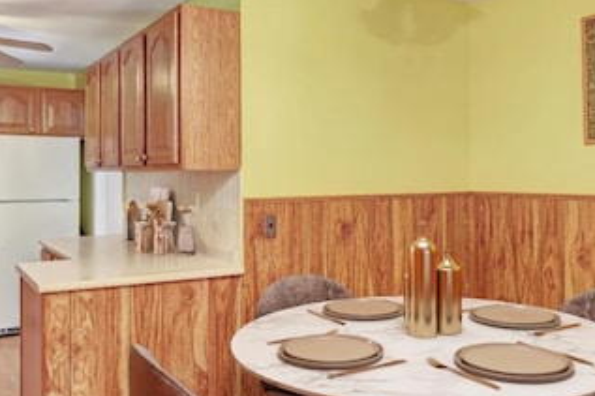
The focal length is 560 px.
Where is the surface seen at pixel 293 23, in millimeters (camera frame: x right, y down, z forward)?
(-29, -904, 2860)

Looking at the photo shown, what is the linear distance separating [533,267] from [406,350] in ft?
5.94

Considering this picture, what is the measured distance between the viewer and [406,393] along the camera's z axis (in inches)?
54.8

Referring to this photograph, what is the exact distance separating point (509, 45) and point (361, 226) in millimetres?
1371

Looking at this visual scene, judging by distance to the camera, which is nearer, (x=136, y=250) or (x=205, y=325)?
(x=205, y=325)

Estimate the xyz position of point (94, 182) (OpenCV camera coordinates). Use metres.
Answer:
(-1.92, -0.14, 5.11)

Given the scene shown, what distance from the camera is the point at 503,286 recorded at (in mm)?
3416

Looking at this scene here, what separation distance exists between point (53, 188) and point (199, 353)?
110 inches

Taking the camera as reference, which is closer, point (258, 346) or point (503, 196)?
point (258, 346)

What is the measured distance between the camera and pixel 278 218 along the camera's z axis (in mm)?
2856

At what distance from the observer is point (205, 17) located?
102 inches

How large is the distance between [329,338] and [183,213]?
1674 mm

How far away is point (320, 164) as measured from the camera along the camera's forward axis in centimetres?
301

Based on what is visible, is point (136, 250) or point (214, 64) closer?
point (214, 64)

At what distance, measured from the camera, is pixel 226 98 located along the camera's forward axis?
8.80 feet

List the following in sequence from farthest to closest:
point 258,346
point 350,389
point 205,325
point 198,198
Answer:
point 198,198, point 205,325, point 258,346, point 350,389

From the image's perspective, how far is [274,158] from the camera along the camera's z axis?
9.37 feet

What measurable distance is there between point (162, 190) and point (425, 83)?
1.73m

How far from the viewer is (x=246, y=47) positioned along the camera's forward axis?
272 cm

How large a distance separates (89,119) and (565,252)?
312cm

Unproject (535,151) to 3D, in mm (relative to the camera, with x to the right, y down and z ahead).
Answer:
(1299, -271, 3270)

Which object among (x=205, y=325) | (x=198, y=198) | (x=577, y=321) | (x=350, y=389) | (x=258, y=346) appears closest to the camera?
(x=350, y=389)

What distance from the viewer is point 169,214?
3.26 m
